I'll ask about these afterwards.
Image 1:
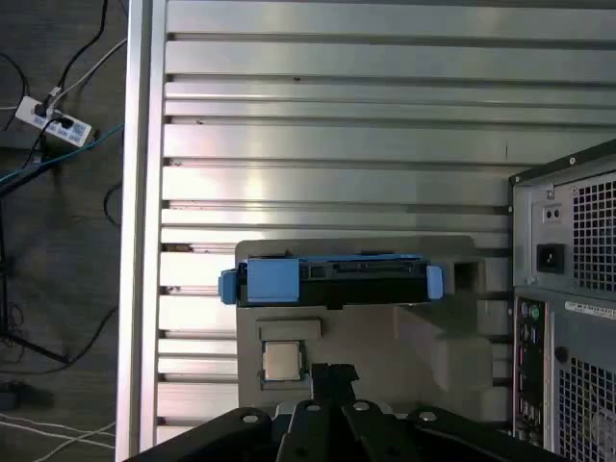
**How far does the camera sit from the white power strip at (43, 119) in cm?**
approx. 117.5 centimeters

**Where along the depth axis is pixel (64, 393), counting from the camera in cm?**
approx. 117.8 centimeters

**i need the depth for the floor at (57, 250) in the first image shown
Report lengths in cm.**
approx. 118.9 centimeters

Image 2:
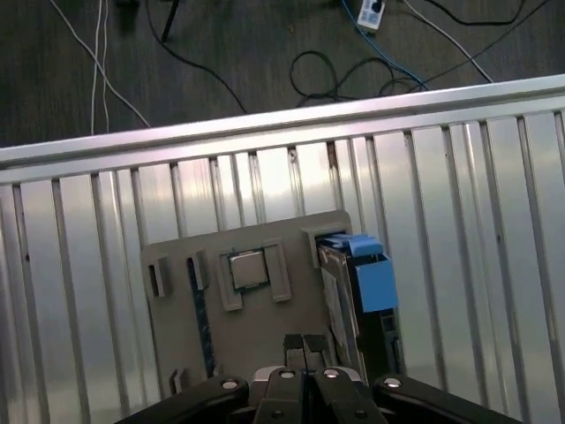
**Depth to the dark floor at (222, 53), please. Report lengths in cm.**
approx. 120.5 centimeters

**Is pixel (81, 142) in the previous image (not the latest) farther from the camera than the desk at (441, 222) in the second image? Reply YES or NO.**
YES

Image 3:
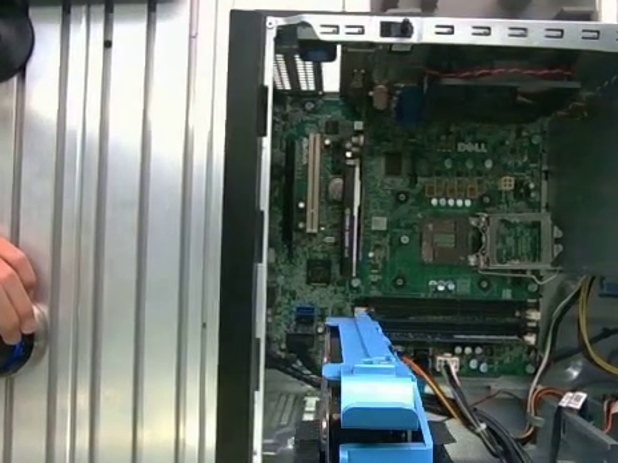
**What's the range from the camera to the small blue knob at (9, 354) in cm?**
approx. 46.0 centimeters

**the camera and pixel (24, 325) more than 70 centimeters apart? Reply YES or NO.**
NO

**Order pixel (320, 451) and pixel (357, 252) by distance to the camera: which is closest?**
pixel (320, 451)

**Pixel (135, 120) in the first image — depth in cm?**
approx. 35.6 centimeters

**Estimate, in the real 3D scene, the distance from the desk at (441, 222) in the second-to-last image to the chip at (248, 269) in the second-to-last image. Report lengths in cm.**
approx. 20.2 centimeters

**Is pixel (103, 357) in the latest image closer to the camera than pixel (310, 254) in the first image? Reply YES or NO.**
NO

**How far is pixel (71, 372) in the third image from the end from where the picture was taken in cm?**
approx. 118.0 centimeters

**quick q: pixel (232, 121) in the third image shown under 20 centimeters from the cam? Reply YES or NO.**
NO

